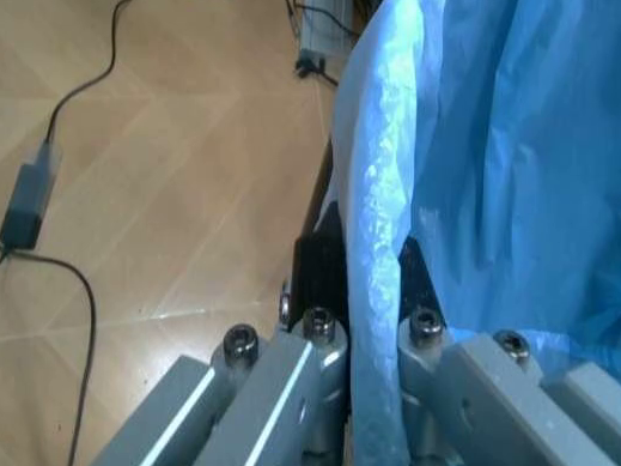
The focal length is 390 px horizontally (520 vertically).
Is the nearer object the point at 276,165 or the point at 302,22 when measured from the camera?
the point at 276,165

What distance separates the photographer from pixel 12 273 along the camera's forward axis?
2.475ft

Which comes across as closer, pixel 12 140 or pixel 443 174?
pixel 443 174

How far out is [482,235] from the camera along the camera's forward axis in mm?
208

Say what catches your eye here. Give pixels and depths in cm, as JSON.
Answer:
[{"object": "light-blue bag", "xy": [535, 151], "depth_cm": 18.3}]

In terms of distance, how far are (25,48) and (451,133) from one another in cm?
105.6

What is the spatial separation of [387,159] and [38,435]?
32.28 inches

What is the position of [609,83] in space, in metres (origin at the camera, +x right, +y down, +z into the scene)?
(0.129, -0.048, 0.161)

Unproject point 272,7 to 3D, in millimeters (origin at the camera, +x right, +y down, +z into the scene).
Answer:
(-104, -462, 1049)

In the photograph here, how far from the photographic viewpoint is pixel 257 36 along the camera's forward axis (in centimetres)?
101.3

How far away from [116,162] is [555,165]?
2.847 feet

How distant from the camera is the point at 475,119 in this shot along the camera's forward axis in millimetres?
183

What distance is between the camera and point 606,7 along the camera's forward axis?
0.152 m

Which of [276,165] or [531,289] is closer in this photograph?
[531,289]

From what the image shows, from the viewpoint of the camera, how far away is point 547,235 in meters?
0.198

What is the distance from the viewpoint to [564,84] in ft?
0.550

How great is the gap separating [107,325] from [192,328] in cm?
15.9

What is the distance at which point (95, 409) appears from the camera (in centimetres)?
71.3
